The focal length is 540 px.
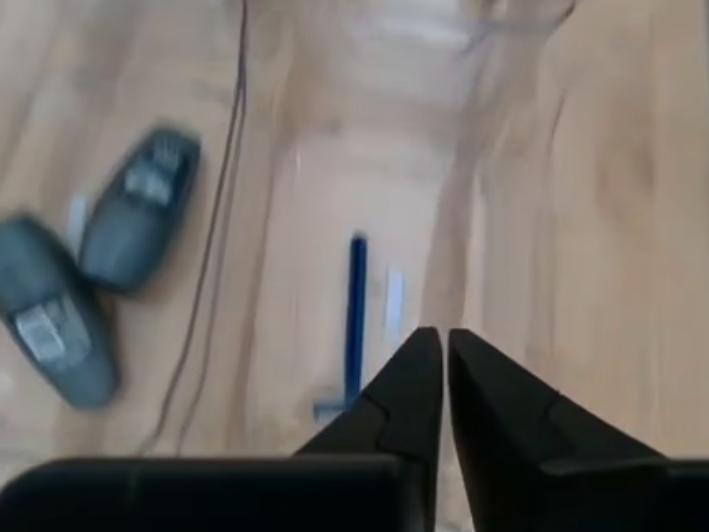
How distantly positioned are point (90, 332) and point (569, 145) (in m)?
0.340

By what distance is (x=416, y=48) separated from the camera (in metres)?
0.399

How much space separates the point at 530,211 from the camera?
372mm

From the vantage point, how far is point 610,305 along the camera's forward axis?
1.179ft

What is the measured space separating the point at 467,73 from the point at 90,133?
0.876 ft

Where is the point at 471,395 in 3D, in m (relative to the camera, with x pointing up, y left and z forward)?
(-0.021, -0.019, 0.084)

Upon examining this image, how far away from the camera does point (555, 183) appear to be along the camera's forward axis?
38.0 centimetres

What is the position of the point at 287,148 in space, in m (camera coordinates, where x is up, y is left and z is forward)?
(0.081, 0.045, 0.371)

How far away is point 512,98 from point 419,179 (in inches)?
3.98

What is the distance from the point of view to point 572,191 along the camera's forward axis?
379mm

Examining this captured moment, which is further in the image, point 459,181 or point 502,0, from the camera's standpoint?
point 502,0

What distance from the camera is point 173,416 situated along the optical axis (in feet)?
1.060

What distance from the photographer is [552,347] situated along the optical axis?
0.349 meters

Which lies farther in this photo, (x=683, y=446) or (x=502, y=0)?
(x=502, y=0)

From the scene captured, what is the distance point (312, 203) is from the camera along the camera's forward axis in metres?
0.363

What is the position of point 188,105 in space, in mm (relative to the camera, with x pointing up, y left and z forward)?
(110, 113, 375)

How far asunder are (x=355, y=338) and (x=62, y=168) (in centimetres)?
21.8

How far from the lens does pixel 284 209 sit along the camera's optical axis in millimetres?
360

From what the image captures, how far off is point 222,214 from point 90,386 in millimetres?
127

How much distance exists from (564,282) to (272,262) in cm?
19.8

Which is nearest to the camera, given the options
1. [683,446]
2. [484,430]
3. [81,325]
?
[484,430]

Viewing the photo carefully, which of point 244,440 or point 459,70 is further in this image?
point 459,70

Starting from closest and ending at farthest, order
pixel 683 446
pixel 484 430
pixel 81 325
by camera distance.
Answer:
pixel 484 430, pixel 81 325, pixel 683 446
